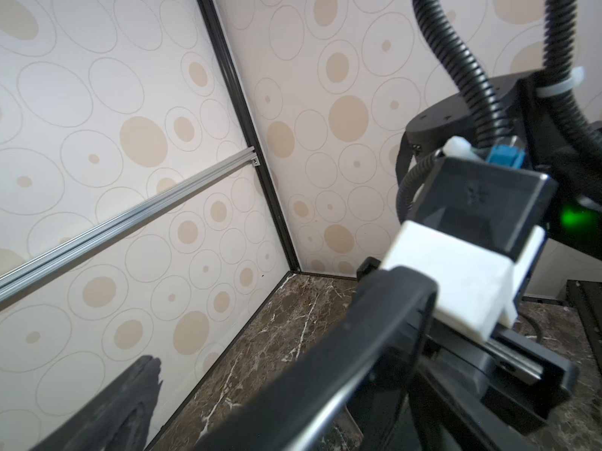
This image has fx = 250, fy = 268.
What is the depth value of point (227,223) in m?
0.752
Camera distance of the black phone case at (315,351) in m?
0.050
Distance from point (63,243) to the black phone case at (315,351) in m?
0.573
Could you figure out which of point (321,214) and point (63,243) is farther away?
point (321,214)
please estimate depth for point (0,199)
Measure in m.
0.371
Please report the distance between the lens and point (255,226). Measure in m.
0.848
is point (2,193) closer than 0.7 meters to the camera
Yes
